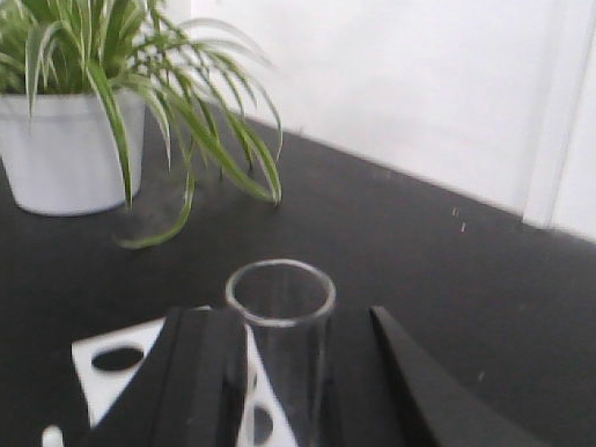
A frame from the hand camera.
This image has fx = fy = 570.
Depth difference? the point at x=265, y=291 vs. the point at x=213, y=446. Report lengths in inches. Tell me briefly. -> I'd say 1.1 inches.
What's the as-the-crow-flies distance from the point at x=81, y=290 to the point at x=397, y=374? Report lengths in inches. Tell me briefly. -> Looks like 16.9 inches.
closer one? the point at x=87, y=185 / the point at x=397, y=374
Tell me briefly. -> Closer: the point at x=397, y=374
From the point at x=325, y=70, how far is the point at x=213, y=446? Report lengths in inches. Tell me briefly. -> That's roughly 32.0 inches.
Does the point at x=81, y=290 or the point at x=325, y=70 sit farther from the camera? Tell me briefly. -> The point at x=325, y=70, it's more distant.
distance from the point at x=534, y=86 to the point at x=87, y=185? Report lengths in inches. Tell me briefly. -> approx 19.2 inches
